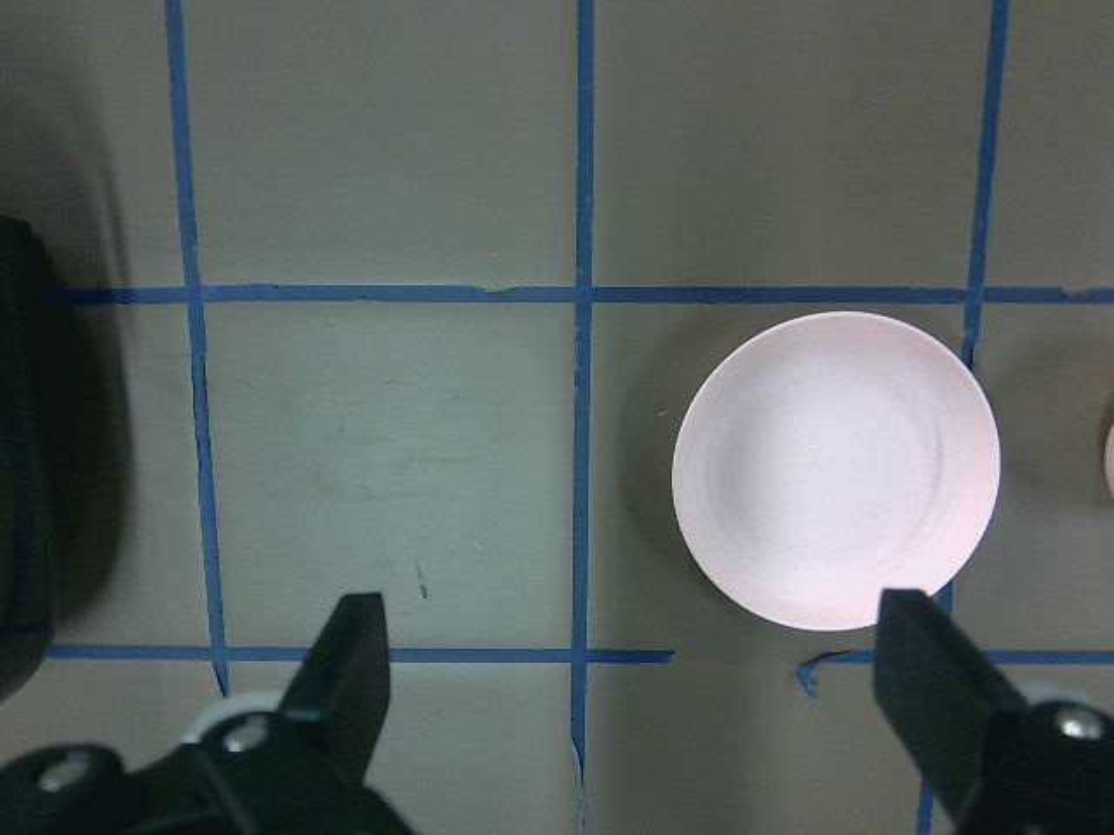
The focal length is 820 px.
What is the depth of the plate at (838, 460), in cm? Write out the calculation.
Physical size: about 19.6 cm
Edges: (687, 543), (984, 395)
Apparent size = sqrt((984 - 687)^2 + (543 - 395)^2) = 332 px
Depth = focal length * physical size / apparent size = 820 * 19.6 / 332 = 48.4 cm
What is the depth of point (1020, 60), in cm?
47.2
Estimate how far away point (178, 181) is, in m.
0.483
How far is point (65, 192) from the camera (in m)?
0.484
